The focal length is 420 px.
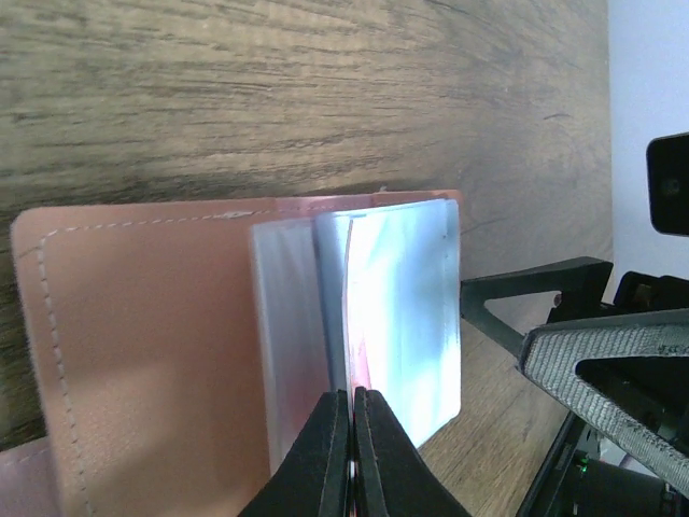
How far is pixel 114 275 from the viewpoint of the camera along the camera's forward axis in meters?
0.08

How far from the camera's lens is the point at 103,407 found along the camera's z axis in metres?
0.08

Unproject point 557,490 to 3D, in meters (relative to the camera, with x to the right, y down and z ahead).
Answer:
(0.153, 0.168, 0.307)

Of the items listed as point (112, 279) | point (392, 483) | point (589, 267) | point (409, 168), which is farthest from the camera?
point (589, 267)

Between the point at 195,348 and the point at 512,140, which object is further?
the point at 512,140

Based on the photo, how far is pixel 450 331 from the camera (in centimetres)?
17.5

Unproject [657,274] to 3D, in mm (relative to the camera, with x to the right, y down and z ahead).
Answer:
(385, 15, 520)

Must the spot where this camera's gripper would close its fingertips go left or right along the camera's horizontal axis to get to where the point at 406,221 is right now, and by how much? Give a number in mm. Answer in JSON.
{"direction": "right", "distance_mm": 19}

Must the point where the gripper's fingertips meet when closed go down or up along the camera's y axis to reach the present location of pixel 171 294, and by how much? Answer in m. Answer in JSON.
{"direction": "up", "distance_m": 0.028}

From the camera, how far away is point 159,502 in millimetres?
92

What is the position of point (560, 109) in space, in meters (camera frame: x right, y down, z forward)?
(0.164, -0.119, 0.325)

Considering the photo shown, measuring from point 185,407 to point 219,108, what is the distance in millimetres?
73

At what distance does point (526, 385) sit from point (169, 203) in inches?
10.48

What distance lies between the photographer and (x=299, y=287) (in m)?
0.12

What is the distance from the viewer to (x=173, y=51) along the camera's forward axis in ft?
0.32

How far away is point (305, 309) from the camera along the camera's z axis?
122 mm

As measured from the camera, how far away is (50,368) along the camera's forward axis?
77 millimetres

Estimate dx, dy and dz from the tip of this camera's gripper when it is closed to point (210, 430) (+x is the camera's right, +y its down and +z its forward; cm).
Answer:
(-3.4, 0.6, 0.6)

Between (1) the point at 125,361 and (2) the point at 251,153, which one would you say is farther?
(2) the point at 251,153

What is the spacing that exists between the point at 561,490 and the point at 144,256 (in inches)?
13.68

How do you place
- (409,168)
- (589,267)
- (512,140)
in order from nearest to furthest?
(409,168) → (589,267) → (512,140)

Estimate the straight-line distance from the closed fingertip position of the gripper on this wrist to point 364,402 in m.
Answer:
0.01

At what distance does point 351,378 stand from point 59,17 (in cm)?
11.4

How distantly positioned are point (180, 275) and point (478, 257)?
164mm

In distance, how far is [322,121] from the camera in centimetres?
13.3

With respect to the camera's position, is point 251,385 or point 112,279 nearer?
point 112,279
